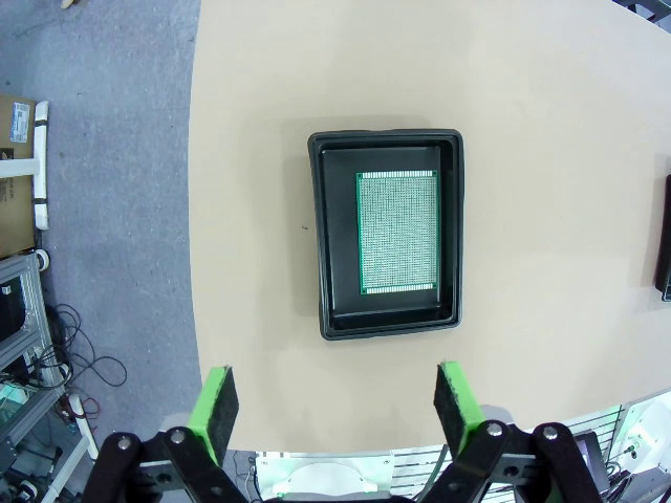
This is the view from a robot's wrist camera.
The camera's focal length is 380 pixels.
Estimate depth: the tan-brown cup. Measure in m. not in frame
depth check: the point at (609, 267) vs the point at (320, 69), which is farther point at (609, 267)
Quick one: depth of the flat BCB (m)? 0.360
Would you say the point at (134, 158) or the point at (468, 44) is farther from the camera? point at (134, 158)
